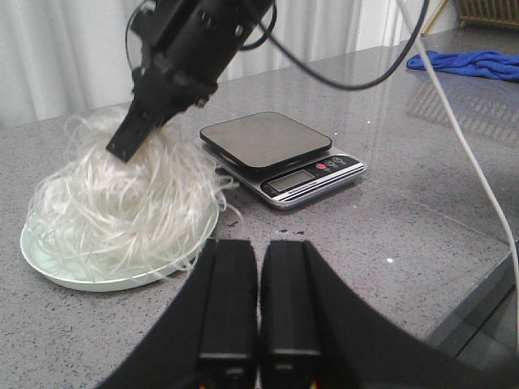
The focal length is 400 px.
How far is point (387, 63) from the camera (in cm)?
100.5
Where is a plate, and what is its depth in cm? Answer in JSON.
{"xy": [81, 283], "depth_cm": 31.5}
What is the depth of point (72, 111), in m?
0.71
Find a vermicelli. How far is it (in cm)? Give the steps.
Location: (122, 203)
Edge pixels: (82, 290), (166, 128)
Apparent size = sqrt((166 - 82)^2 + (290 - 128)^2) = 182 px
Physical size ≈ 14.8 cm
Distance = focal length * physical size / apparent size = 400 * 14.8 / 182 = 32.5 cm
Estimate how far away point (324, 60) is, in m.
1.04
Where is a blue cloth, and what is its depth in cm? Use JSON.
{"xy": [470, 64], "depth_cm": 92.5}
